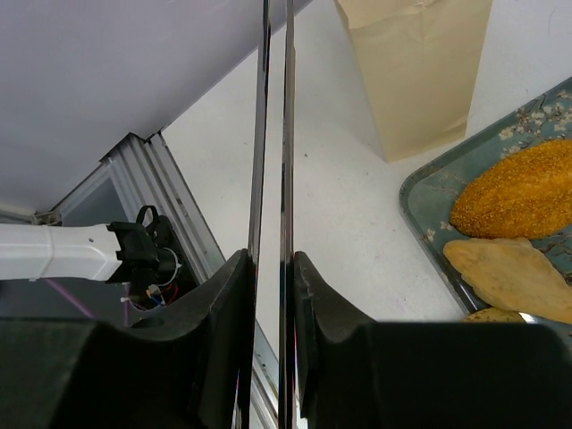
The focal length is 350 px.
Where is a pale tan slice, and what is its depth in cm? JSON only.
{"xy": [509, 273], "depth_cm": 37.9}
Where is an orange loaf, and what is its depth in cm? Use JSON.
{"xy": [523, 188], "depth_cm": 38.5}
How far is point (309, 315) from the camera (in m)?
0.082
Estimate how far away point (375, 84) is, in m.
0.339
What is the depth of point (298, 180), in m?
0.567
